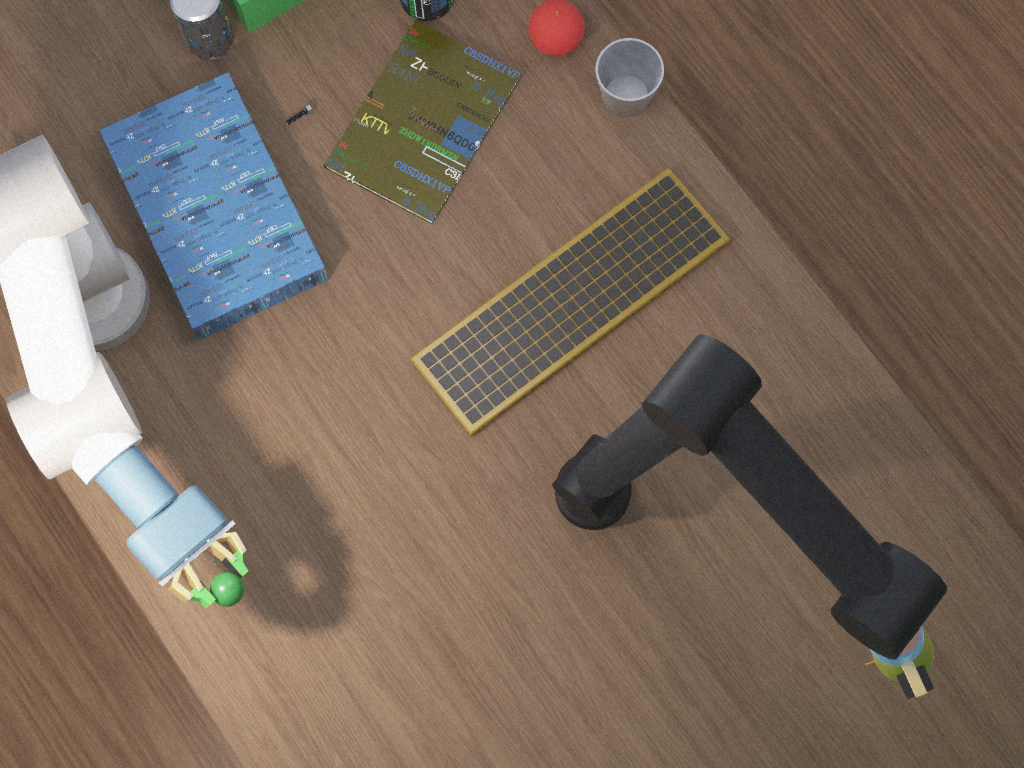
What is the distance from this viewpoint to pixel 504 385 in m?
2.274

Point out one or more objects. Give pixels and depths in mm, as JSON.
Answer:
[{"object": "ball", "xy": [227, 589], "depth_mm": 2013}, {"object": "book", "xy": [422, 121], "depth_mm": 2378}]

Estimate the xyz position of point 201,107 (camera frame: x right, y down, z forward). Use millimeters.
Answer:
(-414, -369, 2344)

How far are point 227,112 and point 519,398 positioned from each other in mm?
548

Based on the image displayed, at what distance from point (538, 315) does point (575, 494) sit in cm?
28.8

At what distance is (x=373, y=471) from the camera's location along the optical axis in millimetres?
2263

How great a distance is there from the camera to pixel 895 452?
7.423ft

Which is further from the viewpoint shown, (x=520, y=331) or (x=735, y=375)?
(x=520, y=331)

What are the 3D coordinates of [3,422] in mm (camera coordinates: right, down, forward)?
(-898, 68, 3102)

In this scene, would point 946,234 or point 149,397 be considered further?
point 946,234

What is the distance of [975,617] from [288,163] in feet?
3.534

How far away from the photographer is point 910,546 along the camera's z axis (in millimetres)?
2230

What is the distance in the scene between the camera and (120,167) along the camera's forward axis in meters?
2.322

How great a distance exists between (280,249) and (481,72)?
376 mm

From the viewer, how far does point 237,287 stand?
2276mm

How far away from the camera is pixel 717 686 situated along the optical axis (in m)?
2.186

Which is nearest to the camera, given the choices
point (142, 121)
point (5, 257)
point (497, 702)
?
point (5, 257)

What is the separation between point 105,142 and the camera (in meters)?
2.332
